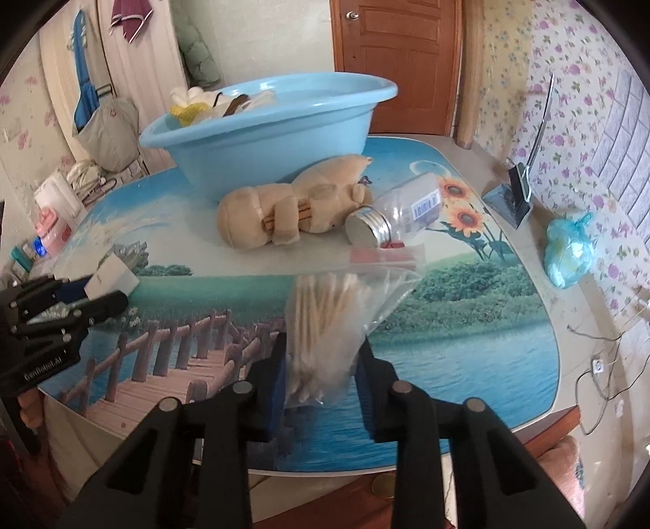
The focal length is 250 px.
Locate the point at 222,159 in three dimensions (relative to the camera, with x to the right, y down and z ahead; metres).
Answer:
(-0.071, -0.082, 0.154)

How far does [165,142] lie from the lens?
0.407 feet

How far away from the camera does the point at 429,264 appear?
6.40 inches

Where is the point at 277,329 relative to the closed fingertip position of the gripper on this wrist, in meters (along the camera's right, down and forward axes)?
(-0.027, -0.005, 0.011)

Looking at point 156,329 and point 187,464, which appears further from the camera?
point 156,329

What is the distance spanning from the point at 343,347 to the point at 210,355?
0.080m

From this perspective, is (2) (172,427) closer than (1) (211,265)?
Yes

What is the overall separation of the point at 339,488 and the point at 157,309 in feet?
0.551

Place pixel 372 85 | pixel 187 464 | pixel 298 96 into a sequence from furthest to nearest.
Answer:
pixel 298 96
pixel 372 85
pixel 187 464

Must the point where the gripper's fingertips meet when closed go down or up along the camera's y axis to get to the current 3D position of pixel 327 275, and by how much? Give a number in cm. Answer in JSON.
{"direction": "up", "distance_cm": 3.6}

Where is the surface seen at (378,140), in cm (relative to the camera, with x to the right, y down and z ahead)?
(7.6, -18.0, 29.7)

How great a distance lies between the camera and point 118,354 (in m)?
0.131

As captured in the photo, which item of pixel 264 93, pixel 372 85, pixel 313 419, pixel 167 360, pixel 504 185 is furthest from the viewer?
pixel 504 185

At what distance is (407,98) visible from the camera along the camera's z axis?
1337 millimetres

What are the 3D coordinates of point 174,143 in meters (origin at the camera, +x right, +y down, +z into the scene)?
(-0.095, -0.084, 0.123)

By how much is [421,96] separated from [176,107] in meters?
1.785

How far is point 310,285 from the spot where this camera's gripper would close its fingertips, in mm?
32

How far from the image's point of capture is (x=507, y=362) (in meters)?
0.112

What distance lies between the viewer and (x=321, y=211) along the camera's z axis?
0.155 metres

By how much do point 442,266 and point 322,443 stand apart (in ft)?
0.443

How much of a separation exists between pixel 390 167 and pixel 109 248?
0.336 m

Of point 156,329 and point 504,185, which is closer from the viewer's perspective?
point 156,329

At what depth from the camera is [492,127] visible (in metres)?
1.140

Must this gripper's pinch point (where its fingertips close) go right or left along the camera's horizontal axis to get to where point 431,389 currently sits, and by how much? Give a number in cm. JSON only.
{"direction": "right", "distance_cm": 5.6}

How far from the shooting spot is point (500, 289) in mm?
143

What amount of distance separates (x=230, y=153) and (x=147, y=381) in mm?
162

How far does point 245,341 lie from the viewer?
0.136 meters
